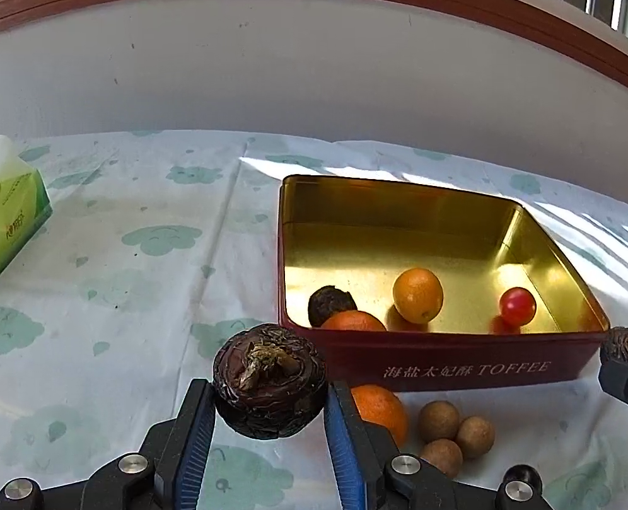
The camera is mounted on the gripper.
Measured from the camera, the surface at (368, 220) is 355 millimetres away.
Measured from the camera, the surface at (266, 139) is 509 millimetres away.
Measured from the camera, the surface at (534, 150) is 661 millimetres away.
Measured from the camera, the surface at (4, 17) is 463 millimetres away.
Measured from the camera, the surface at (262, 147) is 488 millimetres away.
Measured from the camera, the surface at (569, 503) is 159 millimetres away.
